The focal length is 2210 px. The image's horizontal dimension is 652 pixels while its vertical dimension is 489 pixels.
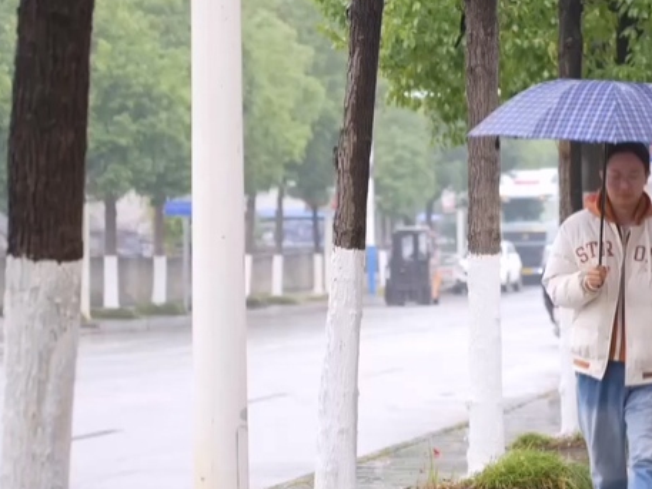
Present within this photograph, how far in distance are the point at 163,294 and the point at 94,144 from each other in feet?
18.3

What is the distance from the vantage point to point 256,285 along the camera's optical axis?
68847 millimetres

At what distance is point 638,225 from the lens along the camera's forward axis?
9031 mm

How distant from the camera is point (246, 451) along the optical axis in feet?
28.2

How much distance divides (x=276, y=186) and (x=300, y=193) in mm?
5448

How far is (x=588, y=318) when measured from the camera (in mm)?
9009

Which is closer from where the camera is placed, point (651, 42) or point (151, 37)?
point (651, 42)

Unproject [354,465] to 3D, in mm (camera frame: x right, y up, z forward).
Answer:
(129, -995, 9998)

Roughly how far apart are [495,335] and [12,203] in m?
7.79

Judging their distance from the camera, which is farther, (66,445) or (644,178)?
(644,178)

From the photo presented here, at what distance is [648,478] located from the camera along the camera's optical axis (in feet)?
29.5

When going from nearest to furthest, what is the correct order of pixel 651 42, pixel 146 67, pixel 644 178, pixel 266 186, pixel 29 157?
pixel 29 157 → pixel 644 178 → pixel 651 42 → pixel 146 67 → pixel 266 186

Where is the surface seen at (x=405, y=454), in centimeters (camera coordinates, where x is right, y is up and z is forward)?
(59, -154, 1632)

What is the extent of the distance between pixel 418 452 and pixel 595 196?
7556 millimetres

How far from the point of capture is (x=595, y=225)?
29.6 feet

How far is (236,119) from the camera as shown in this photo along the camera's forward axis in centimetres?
852

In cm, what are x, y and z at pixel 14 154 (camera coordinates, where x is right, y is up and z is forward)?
(-74, 22, 534)

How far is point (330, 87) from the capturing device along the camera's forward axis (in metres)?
74.7

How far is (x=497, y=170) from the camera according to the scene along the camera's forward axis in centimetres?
1327

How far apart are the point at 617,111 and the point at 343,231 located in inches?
61.6

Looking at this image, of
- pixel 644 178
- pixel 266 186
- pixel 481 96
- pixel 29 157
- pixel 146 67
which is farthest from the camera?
pixel 266 186

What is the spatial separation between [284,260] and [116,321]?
23.7 m

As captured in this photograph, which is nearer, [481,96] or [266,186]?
[481,96]
